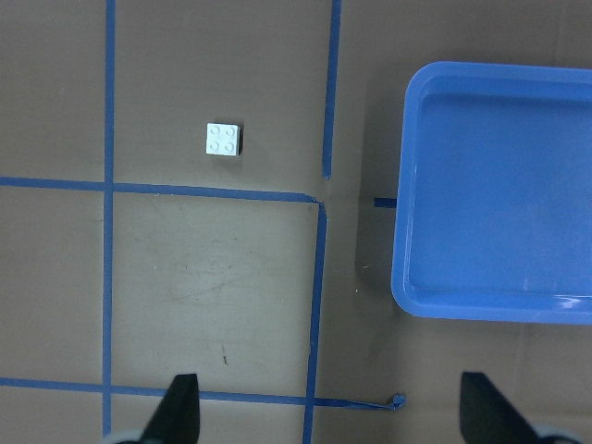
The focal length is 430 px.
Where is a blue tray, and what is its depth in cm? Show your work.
Location: (494, 228)
Opposite edges: (490, 319), (502, 65)
Size in pixels = √((502 - 490)² + (319 - 65)²) = 254 px
True size ≈ 26.4 cm
Depth = focal length · true size / size in pixels = 430 · 26.4 / 254 = 44.7 cm
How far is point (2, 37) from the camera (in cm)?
46.2
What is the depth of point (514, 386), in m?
0.50
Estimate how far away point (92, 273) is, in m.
0.49
